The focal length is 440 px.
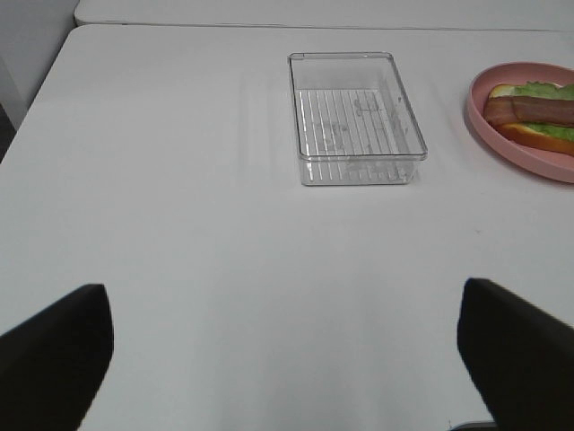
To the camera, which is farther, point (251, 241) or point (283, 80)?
point (283, 80)

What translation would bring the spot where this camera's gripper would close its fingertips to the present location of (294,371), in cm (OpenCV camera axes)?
(0.8, 10.8, 23.3)

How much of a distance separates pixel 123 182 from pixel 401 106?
0.326 metres

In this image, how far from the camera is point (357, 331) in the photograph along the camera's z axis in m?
0.378

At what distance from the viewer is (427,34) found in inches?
27.58

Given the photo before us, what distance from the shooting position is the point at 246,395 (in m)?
0.341

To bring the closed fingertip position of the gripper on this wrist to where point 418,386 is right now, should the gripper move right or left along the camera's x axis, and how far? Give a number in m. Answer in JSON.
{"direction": "right", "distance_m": 0.105}

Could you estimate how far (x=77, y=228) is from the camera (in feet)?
1.430

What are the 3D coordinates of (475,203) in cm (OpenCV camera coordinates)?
(20.5, 0.9, 47.9)

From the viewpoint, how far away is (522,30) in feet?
2.362

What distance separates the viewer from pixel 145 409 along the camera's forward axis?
0.332 metres

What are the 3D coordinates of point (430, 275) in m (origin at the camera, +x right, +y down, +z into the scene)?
(0.136, 0.075, 0.418)

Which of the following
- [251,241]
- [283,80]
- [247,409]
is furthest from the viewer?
[283,80]

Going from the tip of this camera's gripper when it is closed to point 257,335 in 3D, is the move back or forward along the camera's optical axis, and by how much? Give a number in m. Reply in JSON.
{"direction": "forward", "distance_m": 0.252}

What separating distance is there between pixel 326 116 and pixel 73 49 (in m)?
0.377

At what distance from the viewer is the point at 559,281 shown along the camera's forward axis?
1.374 feet

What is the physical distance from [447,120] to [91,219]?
0.436 m

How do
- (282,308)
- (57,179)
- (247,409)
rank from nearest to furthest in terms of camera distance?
(247,409)
(282,308)
(57,179)

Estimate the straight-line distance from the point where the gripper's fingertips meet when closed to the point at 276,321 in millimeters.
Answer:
271

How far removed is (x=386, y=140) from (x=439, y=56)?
0.215 metres

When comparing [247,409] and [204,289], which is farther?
[204,289]

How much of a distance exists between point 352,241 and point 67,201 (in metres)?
0.293

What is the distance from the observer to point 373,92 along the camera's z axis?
0.598m

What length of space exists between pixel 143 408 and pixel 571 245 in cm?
42.3

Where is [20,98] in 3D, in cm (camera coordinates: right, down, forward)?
(-32.8, -12.0, 55.3)

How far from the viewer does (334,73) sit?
0.586 m

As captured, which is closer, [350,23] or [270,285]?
[270,285]
